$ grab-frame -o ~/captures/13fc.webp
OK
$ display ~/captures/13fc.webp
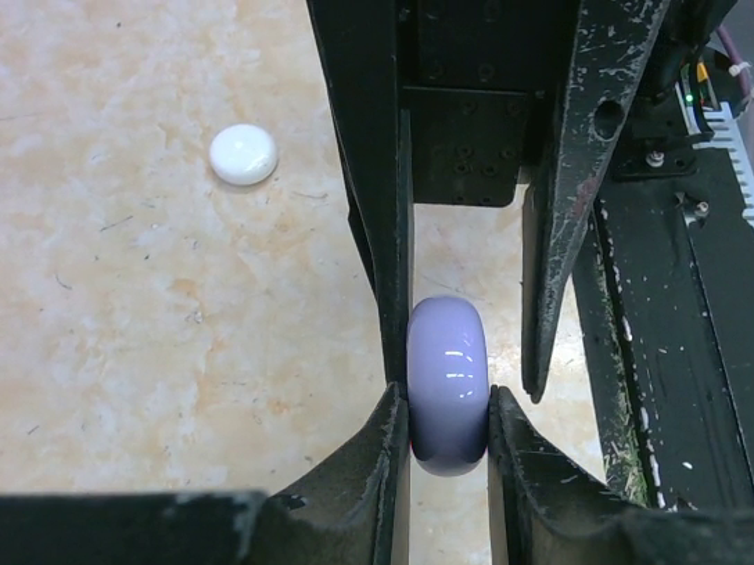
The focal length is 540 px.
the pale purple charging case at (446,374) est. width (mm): 20
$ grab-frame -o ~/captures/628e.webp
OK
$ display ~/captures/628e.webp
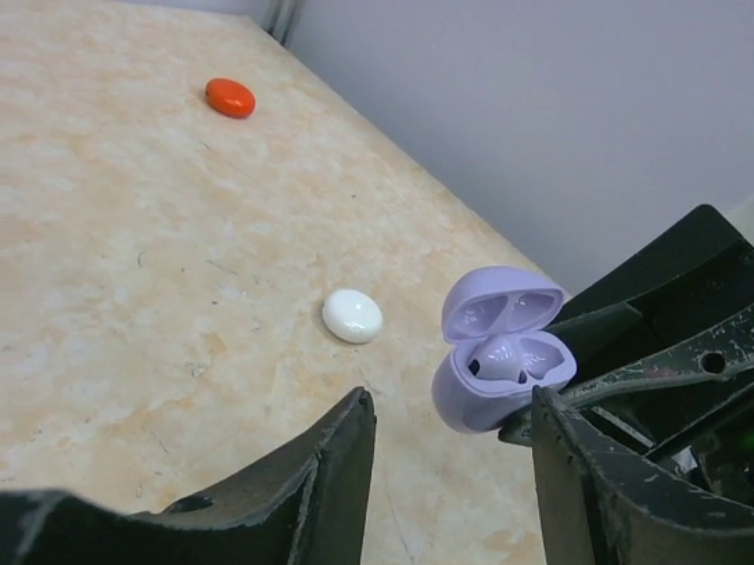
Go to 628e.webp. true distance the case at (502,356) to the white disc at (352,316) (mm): 285
